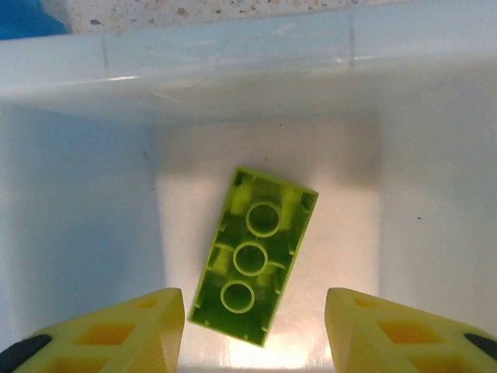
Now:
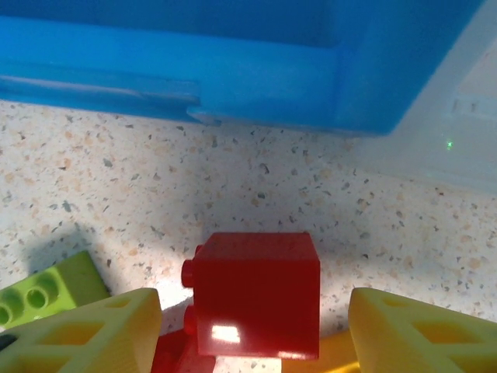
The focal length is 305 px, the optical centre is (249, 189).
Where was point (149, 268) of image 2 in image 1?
out of view
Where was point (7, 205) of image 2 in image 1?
out of view
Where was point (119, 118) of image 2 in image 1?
out of view
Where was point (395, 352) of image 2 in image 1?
on the gripper
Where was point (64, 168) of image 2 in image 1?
out of view
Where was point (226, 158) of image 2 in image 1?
out of view
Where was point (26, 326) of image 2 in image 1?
on the gripper
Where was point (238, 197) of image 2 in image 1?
out of view
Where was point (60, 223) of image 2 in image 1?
out of view
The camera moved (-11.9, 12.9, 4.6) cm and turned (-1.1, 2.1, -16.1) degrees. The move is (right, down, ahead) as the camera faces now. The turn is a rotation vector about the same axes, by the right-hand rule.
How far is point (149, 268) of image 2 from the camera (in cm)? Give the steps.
In image 1: out of view, so can't triangulate
Depth: about 12.7 cm
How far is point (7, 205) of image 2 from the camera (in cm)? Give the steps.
In image 1: out of view, so can't triangulate
Depth: about 12.9 cm
